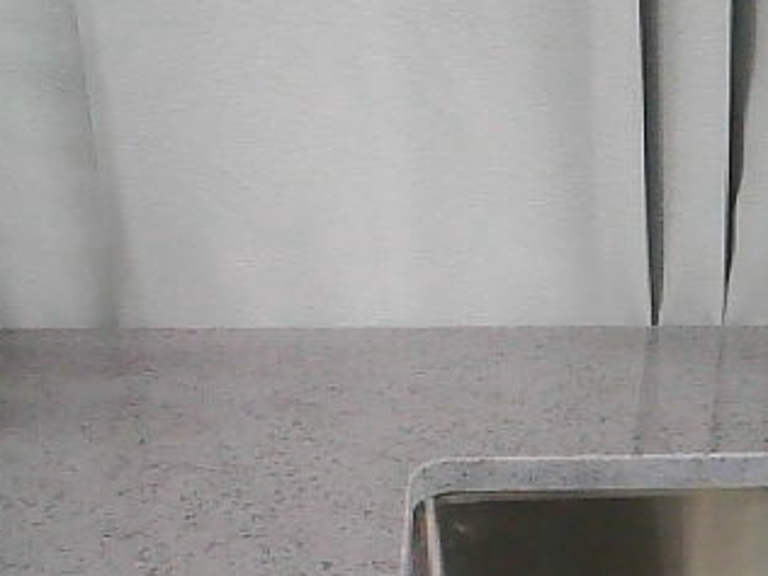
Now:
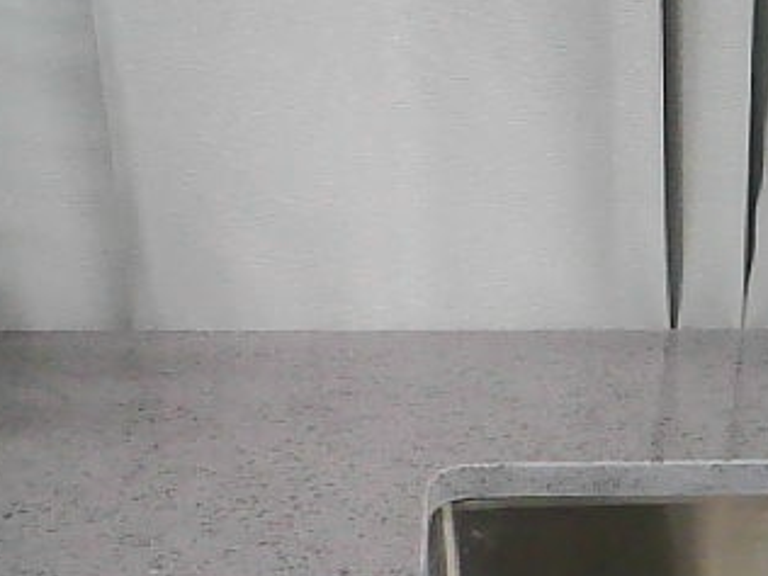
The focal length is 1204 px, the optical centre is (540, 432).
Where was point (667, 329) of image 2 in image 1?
[648, 325]
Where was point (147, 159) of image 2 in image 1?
[131, 157]
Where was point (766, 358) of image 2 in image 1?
[746, 353]
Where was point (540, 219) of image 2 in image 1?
[523, 217]
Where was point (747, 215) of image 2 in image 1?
[727, 212]
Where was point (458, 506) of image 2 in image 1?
[440, 500]
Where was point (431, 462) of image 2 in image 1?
[414, 457]
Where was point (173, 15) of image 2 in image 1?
[157, 15]
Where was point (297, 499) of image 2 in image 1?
[281, 493]
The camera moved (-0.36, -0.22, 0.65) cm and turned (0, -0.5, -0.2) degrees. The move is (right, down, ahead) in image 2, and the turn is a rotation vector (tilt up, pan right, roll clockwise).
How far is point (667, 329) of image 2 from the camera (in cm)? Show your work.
Match in image 1: (648, 325)
Lens distortion: small
Without the rotation = (648, 325) rotated by (0, 0.5, 0.2) degrees = (659, 325)
Disparity in x = 659 - 667 = -8 px, too small to triangulate
Depth by eye ≈ 65.3 cm
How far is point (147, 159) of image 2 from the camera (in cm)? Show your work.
Match in image 1: (131, 157)
Lens distortion: small
Without the rotation = (131, 157) rotated by (0, 0.5, 0.2) degrees = (144, 156)
Disparity in x = 144 - 147 = -3 px, too small to triangulate
Depth by eye ≈ 60.4 cm
